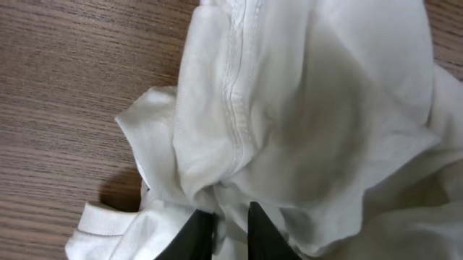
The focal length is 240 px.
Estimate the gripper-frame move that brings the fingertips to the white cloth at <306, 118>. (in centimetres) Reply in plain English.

3.3 cm right, 3.2 cm up and 2.4 cm forward to get there.

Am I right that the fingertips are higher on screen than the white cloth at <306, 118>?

No.

